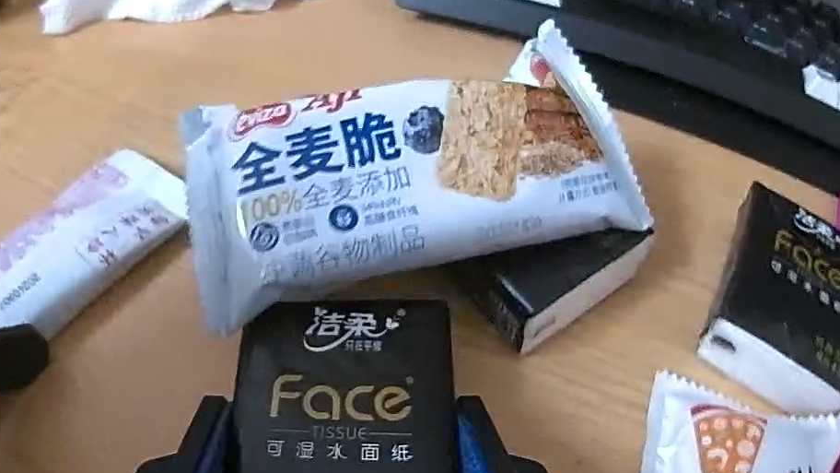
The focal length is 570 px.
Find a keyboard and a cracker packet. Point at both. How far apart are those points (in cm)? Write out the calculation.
Keyboard: pixel (705, 25), depth ≈ 19.0 cm
Cracker packet: pixel (321, 191), depth ≈ 11.5 cm
Difference in the image plane ≈ 18.3 cm
Depth difference = 19.0 - 11.5 = 7.5 cm
Total distance = sqrt(difference in the image plane^2 + depth difference^2) = sqrt(18.3^2 + 7.5^2) = 19.8 cm
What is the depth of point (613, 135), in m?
0.13
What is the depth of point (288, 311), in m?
0.12
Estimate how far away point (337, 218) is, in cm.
11.4
